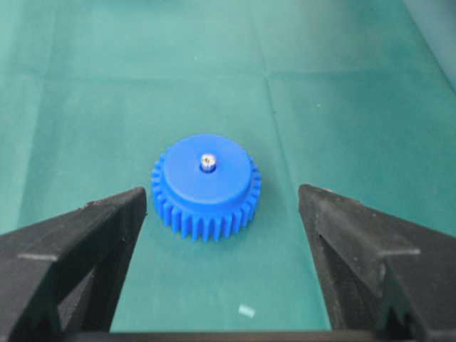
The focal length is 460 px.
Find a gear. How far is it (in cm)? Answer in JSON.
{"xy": [206, 187], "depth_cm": 35.6}
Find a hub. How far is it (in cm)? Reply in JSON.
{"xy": [207, 162], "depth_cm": 36.4}
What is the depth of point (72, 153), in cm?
41.2
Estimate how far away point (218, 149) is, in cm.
37.8
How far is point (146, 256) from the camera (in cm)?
36.0
